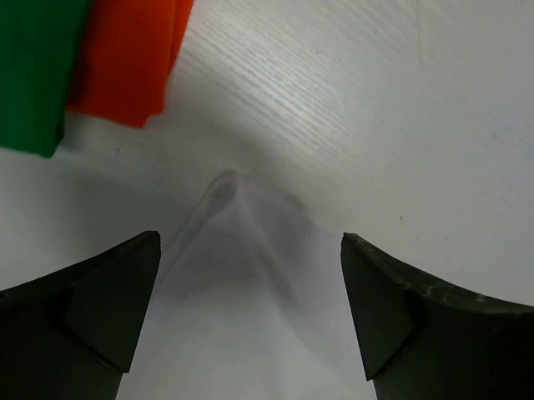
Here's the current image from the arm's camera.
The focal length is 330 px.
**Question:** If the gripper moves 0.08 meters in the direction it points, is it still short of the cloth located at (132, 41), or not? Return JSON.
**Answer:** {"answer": false}

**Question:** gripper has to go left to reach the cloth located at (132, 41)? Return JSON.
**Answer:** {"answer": true}

